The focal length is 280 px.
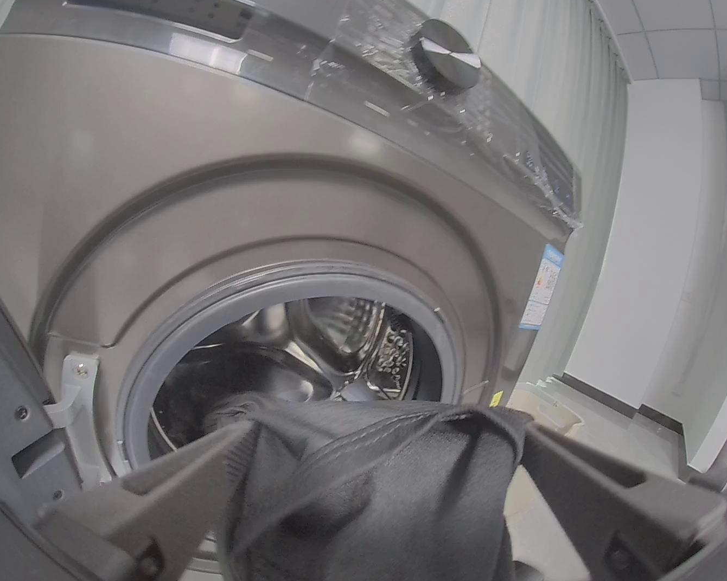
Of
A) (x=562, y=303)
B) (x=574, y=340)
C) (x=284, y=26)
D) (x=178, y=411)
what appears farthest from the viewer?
(x=574, y=340)

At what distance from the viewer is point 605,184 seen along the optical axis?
156.9 centimetres

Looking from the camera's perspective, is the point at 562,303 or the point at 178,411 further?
the point at 562,303

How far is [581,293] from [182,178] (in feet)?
7.75

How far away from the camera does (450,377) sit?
0.29 m

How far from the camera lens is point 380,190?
19.4cm

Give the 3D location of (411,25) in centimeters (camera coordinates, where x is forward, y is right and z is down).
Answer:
(15.4, 3.3, -19.4)

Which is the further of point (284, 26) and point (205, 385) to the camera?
point (205, 385)

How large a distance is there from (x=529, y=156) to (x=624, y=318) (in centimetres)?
239.8

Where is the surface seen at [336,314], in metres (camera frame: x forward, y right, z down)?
(0.554, -0.053, 0.046)

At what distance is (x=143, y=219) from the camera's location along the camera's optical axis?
0.439ft

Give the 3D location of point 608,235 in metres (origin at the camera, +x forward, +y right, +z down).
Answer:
(1.816, 2.028, -0.442)

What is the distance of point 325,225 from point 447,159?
109 millimetres

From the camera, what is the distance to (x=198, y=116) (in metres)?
0.12

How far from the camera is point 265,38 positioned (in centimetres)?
12.1

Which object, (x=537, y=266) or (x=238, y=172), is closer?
(x=238, y=172)

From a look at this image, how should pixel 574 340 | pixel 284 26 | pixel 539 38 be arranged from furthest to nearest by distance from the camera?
1. pixel 574 340
2. pixel 539 38
3. pixel 284 26

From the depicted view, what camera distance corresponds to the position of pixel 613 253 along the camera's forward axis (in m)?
1.80

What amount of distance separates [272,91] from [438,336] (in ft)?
0.78

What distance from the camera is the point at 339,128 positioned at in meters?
0.16

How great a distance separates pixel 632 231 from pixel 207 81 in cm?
276.5

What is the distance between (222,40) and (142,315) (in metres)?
0.17

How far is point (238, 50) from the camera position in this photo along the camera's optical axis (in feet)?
0.39
